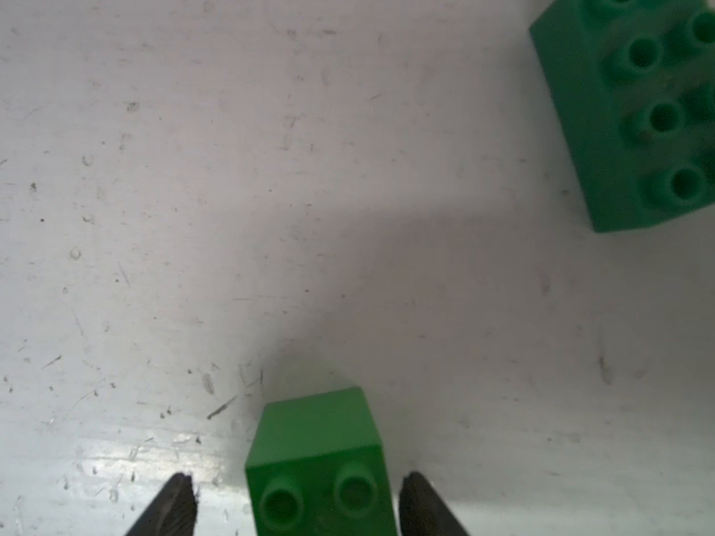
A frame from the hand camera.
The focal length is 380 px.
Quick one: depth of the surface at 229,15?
11.6 cm.
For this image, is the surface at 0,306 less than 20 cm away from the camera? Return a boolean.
True
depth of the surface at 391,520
8.5 cm.
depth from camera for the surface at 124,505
11.4 cm.
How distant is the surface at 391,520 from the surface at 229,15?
13.7 cm.
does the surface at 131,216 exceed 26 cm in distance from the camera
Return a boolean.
False
